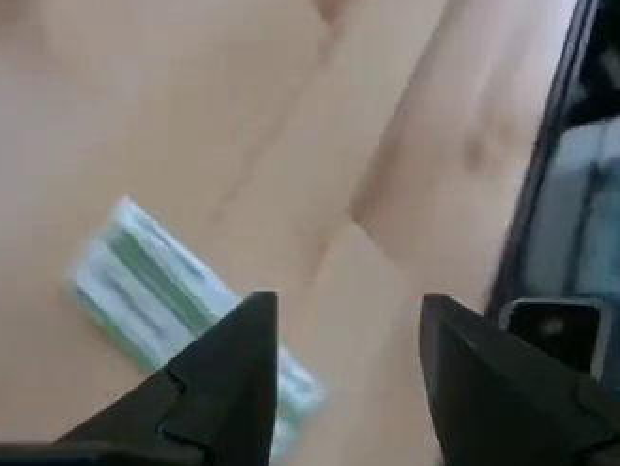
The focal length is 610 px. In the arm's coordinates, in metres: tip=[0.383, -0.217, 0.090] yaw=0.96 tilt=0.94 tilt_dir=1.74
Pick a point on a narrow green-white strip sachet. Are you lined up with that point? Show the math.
Narrow green-white strip sachet: at (151, 291)
Going straight down, the gripper lands at: (125, 342)
Error right in the image ≈ 0.006 m
Error up in the image ≈ 0.014 m
Image right, in the arm's axes = (cos(yaw), sin(yaw)) = (cos(0.96), sin(0.96)) = (0.574, 0.819)
Image up, in the arm's axes = (-sin(yaw), cos(yaw)) = (-0.819, 0.574)
Move = error right × image right + error up × image up = 0.006 × (0.574, 0.819) + 0.014 × (-0.819, 0.574) = (-0.008, 0.013) m
New position = tip + move = (0.383, -0.217) + (-0.008, 0.013) = (0.375, -0.204) m
Length of the move = √((-0.008)² + 0.013²) = 0.015 m
Lined up (within 0.02 m)? 0.015 < 0.02, so yes
